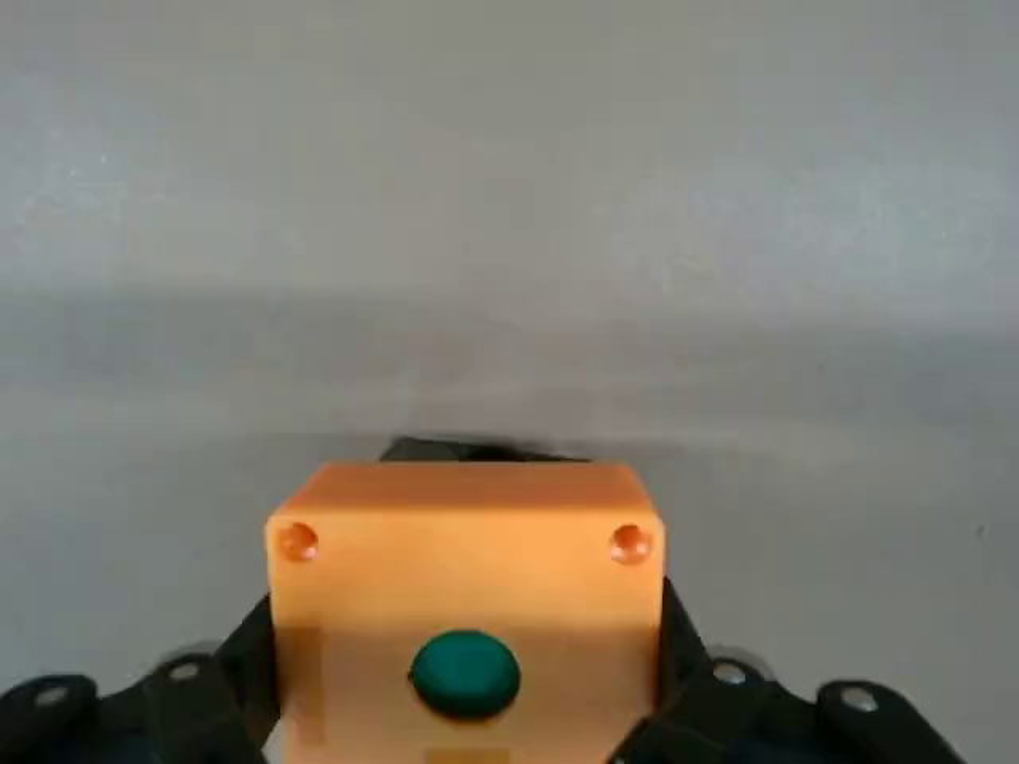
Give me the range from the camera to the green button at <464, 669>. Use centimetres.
about 12.0 centimetres

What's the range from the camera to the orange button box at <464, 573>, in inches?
about 4.6 inches

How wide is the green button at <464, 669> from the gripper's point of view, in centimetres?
about 2.2 centimetres

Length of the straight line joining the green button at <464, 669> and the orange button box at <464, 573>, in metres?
about 0.020 metres

